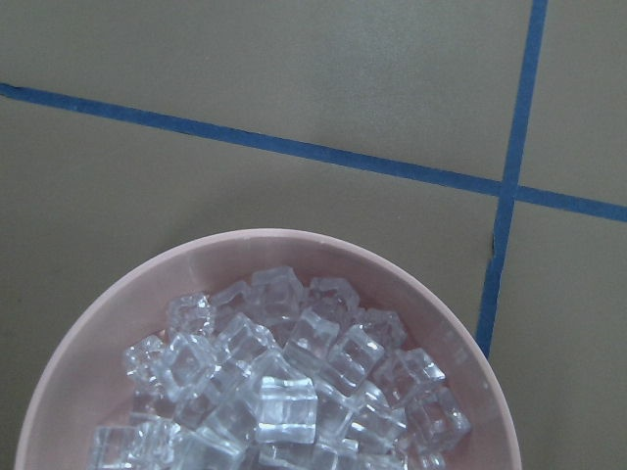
Prompt: Determine the additional camera distance of the spot at pixel [345, 213] over the spot at pixel [191, 411]. (Unit: mm)
Response: The spot at pixel [345, 213] is 67 mm farther back.

